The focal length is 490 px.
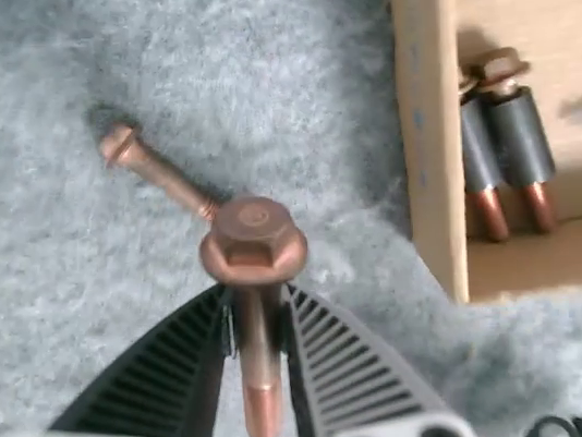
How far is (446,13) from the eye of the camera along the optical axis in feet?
0.473

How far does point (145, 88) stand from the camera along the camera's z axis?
0.659 ft

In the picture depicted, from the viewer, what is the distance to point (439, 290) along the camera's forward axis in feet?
0.746

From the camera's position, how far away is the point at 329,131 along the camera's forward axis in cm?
20.6

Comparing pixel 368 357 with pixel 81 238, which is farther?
pixel 81 238

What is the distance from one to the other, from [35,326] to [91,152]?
0.090 meters

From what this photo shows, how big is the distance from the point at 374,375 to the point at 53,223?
17.8 cm

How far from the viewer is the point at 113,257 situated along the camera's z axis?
22.2 centimetres

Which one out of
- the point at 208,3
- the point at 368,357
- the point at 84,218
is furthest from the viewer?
the point at 84,218

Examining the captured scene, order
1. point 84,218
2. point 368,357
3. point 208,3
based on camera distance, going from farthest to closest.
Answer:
point 84,218, point 208,3, point 368,357

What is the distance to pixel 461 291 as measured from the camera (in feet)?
0.557

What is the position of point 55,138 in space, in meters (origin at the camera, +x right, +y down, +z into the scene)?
(-0.100, -0.034, 0.207)

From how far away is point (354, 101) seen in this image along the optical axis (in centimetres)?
20.3

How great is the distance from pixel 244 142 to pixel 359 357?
13.2cm

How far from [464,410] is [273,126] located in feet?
0.545

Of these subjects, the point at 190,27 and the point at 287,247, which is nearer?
the point at 287,247

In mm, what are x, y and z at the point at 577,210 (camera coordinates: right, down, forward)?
(121, -3, 214)

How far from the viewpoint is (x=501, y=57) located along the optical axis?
0.180 meters

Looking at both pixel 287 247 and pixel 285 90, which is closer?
pixel 287 247

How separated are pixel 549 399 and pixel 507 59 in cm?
16.5

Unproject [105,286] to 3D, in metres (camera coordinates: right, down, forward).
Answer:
(-0.086, 0.031, 0.225)

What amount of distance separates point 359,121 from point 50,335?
0.571ft

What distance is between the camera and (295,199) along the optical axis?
214mm
